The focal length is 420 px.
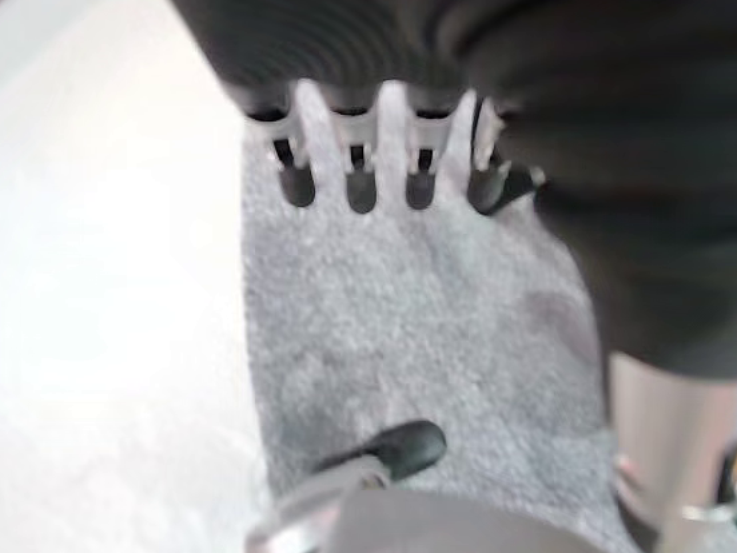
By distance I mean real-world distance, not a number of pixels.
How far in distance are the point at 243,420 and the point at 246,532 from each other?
0.155 m

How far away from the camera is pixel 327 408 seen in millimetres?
642

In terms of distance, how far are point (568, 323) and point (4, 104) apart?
1066 mm

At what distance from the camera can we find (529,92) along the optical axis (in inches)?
2.27

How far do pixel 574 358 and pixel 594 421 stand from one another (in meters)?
0.099

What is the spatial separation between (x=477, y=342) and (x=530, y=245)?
0.643 ft

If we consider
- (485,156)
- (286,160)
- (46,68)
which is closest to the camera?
(485,156)

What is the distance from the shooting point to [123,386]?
0.664 meters

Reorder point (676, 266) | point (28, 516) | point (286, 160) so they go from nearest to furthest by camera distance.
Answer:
point (676, 266)
point (286, 160)
point (28, 516)

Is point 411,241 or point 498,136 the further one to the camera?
point 411,241

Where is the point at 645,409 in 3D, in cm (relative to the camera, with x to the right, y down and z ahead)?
(5.0, 2.4, 7.2)

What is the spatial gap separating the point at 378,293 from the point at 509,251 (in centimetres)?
23.4

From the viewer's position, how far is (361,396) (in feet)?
2.116

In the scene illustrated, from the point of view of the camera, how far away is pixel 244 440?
2.079ft

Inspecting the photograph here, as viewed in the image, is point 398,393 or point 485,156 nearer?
point 485,156

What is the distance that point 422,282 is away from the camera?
69.5 centimetres

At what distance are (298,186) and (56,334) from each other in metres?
0.719

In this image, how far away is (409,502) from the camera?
0.828 feet

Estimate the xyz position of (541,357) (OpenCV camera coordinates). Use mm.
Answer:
(277, 130, 651)

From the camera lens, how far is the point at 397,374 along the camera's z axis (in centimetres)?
65.2

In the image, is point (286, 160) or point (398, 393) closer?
point (286, 160)

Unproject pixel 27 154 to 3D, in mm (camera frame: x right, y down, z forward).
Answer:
(-595, -212, 787)

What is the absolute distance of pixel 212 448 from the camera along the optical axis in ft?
2.074
